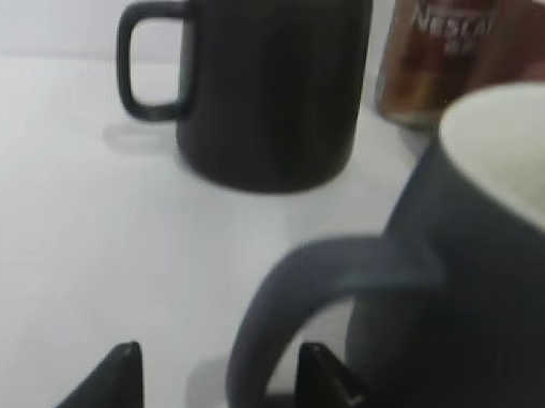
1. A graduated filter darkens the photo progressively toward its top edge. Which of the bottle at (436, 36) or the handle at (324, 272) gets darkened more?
the bottle
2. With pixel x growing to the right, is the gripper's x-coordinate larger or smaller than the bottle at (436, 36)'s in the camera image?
smaller
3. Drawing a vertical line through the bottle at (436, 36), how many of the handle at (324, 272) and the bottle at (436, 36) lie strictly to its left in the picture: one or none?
one
